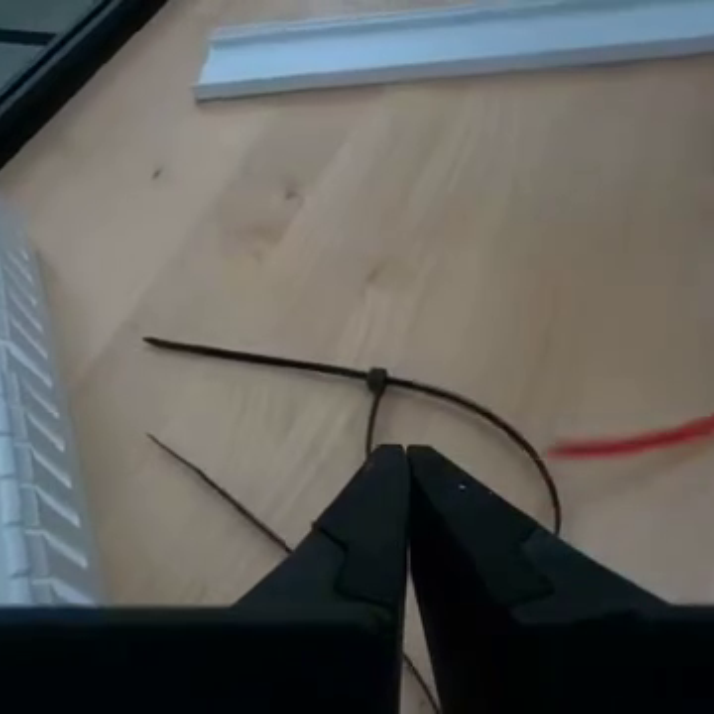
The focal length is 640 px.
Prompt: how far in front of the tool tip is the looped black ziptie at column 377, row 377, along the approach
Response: Around 11 centimetres forward.

